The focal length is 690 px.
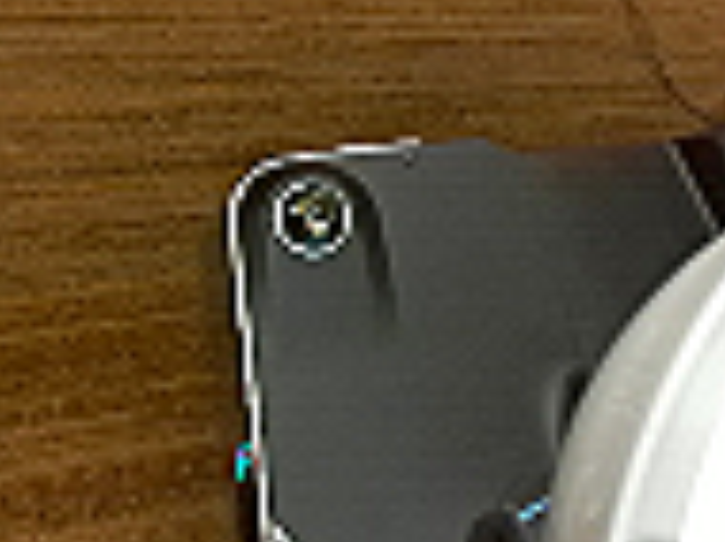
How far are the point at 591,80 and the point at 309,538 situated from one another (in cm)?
66.6

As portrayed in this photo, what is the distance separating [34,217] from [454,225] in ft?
1.527

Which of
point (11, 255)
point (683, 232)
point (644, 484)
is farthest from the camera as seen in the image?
point (11, 255)

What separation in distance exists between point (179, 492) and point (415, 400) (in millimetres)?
364

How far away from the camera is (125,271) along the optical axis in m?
0.743

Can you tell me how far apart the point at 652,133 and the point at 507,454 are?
1.847 feet

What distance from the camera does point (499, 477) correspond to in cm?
44.3

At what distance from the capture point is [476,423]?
454 mm

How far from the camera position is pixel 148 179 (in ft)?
2.513

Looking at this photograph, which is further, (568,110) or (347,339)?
(568,110)

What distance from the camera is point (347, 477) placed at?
0.433 meters

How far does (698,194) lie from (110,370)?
0.589m

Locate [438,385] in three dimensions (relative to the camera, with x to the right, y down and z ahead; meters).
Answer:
(0.052, 0.076, 0.462)

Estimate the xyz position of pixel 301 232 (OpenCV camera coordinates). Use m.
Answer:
(-0.041, -0.027, 0.482)

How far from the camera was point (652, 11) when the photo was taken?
2.890 feet

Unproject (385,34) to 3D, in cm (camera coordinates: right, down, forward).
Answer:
(2.8, -28.5, 82.4)

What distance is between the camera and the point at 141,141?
2.526ft

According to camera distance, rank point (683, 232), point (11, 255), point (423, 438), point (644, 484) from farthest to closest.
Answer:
point (11, 255), point (683, 232), point (423, 438), point (644, 484)

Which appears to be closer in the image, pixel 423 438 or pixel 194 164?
pixel 423 438

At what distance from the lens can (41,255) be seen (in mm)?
736

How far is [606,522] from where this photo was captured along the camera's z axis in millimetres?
146

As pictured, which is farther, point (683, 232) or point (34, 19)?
point (34, 19)

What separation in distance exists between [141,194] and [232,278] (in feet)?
1.109
